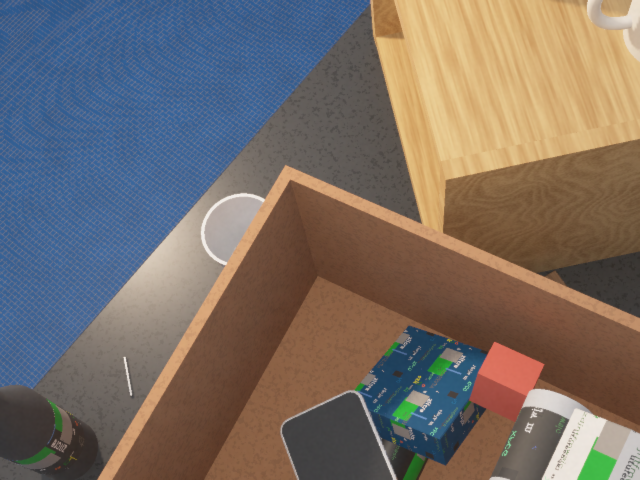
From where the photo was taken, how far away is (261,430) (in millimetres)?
877

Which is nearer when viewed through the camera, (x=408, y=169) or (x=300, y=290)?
(x=300, y=290)

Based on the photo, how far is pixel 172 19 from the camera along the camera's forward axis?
2.02m

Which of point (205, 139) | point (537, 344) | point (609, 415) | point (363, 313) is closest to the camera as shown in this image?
point (537, 344)

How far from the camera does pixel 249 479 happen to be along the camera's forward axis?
2.820ft

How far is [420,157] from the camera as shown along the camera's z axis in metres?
0.96

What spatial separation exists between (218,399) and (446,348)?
0.673 feet

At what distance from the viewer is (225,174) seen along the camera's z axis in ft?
3.27

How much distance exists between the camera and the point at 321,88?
3.368ft

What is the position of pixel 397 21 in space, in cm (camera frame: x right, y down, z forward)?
(8.6, -24.1, 100.8)

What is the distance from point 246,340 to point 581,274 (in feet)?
1.14

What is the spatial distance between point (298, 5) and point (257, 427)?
4.329 ft

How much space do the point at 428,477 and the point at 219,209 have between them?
12.75 inches

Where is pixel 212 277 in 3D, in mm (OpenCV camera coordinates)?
(-112, 39, 948)

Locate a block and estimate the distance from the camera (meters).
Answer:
(505, 381), 0.716 meters

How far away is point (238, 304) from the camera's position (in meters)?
0.75

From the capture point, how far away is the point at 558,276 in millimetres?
876
